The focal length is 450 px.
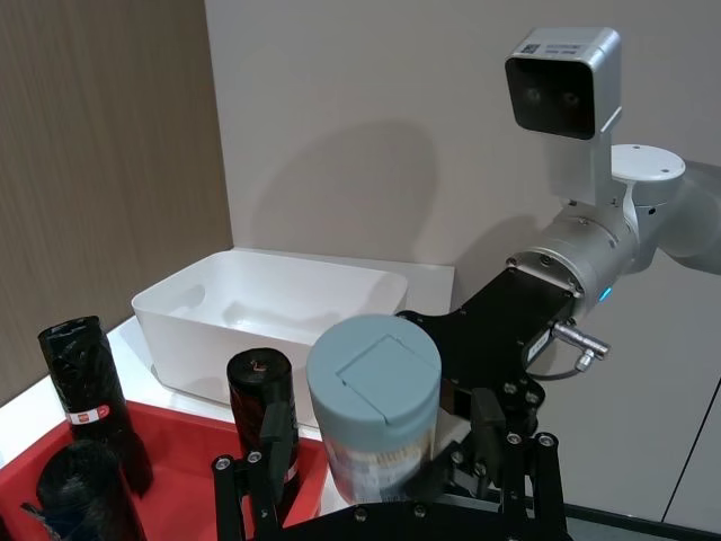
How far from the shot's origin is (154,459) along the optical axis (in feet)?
1.371

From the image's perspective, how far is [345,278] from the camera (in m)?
0.631

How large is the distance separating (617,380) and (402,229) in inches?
22.39

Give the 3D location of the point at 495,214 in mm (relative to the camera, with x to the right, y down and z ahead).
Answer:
(252, -95, 844)

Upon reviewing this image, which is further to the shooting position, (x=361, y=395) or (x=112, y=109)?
(x=112, y=109)

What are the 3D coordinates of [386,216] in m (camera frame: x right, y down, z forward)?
(0.049, -0.095, 0.889)

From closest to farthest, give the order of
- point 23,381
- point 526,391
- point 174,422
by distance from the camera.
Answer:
point 526,391, point 174,422, point 23,381

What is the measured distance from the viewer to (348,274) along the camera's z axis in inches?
24.66

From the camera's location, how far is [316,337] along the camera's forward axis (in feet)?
2.168

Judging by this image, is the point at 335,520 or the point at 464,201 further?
the point at 464,201

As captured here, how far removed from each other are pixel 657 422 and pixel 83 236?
3.780 feet

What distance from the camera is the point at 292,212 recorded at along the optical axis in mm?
929

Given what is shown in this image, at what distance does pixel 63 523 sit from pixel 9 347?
407 millimetres

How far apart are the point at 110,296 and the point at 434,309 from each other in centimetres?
50.8

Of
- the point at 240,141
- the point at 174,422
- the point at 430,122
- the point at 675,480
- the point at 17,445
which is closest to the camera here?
the point at 174,422

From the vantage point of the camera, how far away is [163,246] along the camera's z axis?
77.2 centimetres

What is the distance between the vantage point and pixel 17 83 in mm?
500

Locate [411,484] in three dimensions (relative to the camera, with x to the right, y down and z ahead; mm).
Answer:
(19, 87, 174)

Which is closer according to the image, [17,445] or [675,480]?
[17,445]

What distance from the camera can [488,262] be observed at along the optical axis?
34.80 inches

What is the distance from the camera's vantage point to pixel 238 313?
0.678m

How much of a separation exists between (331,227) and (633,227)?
27.06 inches

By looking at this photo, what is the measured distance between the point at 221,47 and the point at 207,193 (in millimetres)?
277
